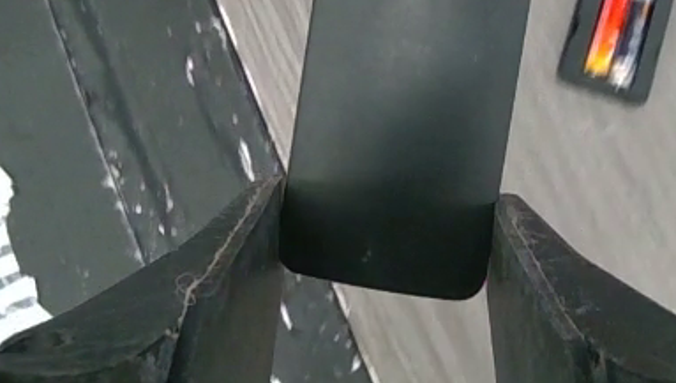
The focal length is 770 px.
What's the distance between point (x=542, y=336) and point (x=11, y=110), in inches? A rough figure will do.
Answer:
Straight line: 10 in.
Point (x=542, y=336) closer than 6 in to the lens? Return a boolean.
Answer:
true
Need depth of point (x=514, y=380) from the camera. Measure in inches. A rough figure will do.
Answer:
5 in from the camera.
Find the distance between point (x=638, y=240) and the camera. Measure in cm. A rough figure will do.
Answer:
Maybe 30 cm.
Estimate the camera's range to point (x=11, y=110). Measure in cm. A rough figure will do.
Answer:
The camera is 30 cm from point (x=11, y=110).
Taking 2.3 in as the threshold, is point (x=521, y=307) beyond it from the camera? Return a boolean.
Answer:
true
